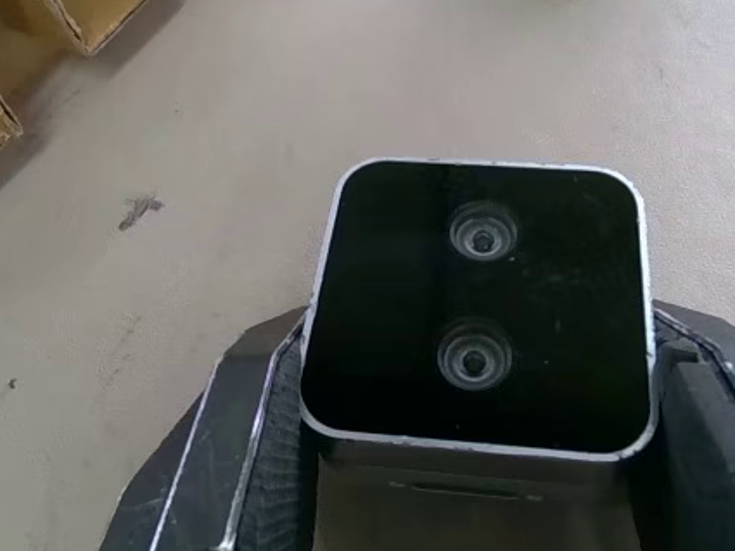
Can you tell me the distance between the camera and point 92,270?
0.122m

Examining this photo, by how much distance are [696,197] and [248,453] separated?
3.40 inches

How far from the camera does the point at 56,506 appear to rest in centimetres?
9.9

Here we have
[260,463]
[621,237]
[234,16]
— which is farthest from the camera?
[234,16]

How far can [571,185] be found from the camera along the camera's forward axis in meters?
0.089

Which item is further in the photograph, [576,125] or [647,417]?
[576,125]

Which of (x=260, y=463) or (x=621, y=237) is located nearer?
(x=260, y=463)

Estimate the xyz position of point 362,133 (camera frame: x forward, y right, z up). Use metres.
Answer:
(0.129, -0.001, 0.027)

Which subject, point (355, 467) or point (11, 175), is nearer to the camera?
point (355, 467)

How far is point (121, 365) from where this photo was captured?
0.110 metres

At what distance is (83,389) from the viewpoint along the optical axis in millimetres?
109

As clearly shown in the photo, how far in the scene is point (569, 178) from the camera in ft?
0.295

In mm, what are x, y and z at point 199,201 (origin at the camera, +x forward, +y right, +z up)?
(127, -30, 14)

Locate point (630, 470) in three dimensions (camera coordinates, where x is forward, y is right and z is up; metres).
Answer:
(0.073, 0.029, -0.021)

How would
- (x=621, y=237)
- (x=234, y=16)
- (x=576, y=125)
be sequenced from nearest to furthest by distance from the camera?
(x=621, y=237) < (x=576, y=125) < (x=234, y=16)

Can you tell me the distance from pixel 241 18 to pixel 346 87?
3.6cm

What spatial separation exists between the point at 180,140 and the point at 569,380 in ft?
0.306

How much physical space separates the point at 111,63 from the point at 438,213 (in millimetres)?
99

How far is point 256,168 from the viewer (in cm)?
12.9

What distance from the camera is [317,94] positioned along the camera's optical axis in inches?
5.41

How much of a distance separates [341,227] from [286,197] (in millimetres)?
37

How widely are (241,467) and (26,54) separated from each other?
0.121 meters

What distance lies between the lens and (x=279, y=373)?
0.075 m
